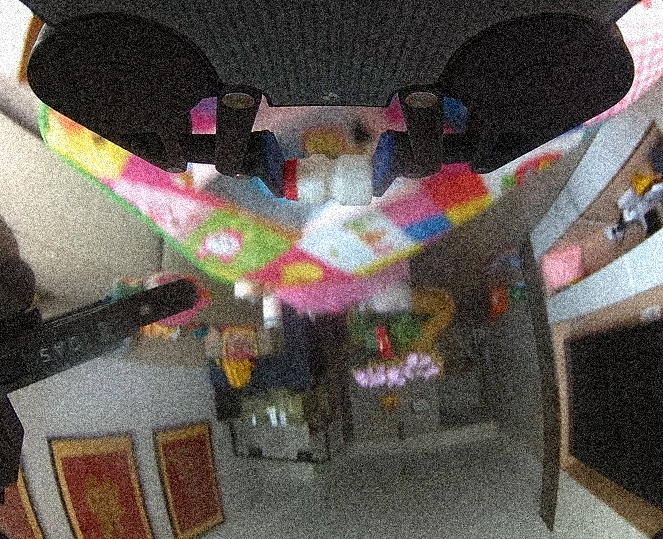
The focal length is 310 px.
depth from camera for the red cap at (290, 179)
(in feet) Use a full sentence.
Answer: The scene depth at the red cap at (290, 179) is 0.4 ft.
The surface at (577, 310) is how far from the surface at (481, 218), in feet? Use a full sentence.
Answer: The real-world distance between the surface at (481, 218) and the surface at (577, 310) is approximately 2.9 ft.
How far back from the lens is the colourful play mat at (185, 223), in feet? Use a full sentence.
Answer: Measured from the camera, the colourful play mat at (185, 223) is 1.8 ft away.
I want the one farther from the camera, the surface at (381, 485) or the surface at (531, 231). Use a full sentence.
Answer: Comparing the surface at (381, 485) with the surface at (531, 231), the object at greater depth is the surface at (381, 485).
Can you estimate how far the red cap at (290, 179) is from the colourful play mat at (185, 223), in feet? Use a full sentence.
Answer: Measured point to point, the colourful play mat at (185, 223) and the red cap at (290, 179) are 1.6 ft apart.
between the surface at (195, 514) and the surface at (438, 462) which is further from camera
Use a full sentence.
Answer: Of the surface at (195, 514) and the surface at (438, 462), the camera is farther from the surface at (438, 462).
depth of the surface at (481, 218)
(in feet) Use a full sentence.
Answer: From the viewpoint of this photo, the surface at (481, 218) is 5.9 ft away.
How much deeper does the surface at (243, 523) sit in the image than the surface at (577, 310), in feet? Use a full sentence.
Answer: Taking the surface at (577, 310) as the reference, the surface at (243, 523) is farther away by 2.2 ft.
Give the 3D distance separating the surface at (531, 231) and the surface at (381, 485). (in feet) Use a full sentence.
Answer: The distance separating the surface at (531, 231) and the surface at (381, 485) is roughly 12.0 ft.
